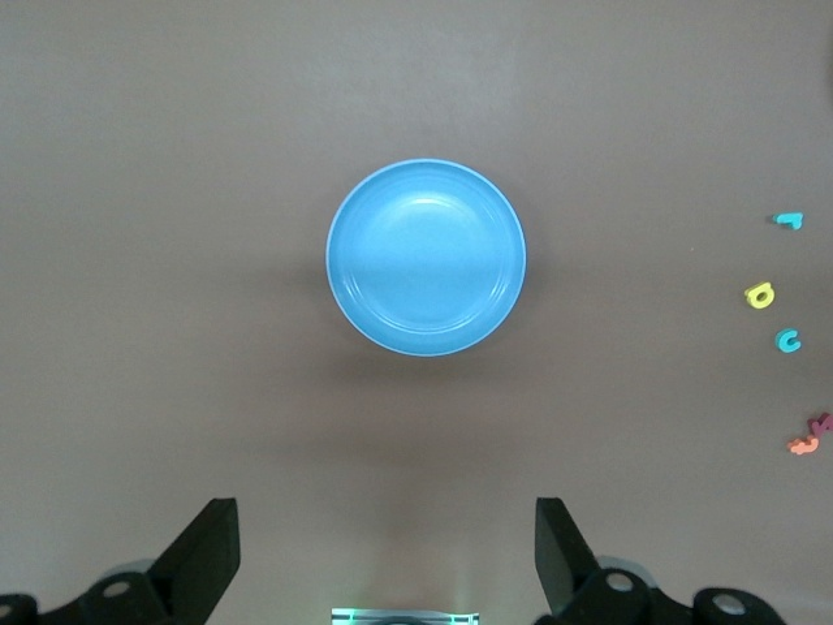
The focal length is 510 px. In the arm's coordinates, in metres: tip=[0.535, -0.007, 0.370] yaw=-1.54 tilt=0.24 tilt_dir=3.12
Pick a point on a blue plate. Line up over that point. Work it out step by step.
Blue plate: at (427, 255)
Spot straight below the gripper: (414, 262)
Gap right in the image ≈ 0.013 m
Gap up in the image ≈ 0.006 m
Image right, in the arm's axes = (cos(yaw), sin(yaw)) = (cos(-1.54), sin(-1.54)) = (0.031, -1.000)
Image up, in the arm's axes = (-sin(yaw), cos(yaw)) = (1.000, 0.031)
Move = gap right * image right + gap up * image up = 0.013 * (0.031, -1.000) + 0.006 * (1.000, 0.031) = (0.006, -0.013) m
Target = tip + move = (0.535, -0.007) + (0.006, -0.013) = (0.541, -0.020) m
Length of the move = sqrt(0.006^2 + (-0.013)^2) = 0.014 m
Lined up to begin with (within 0.02 m)? 0.014 < 0.02, so yes
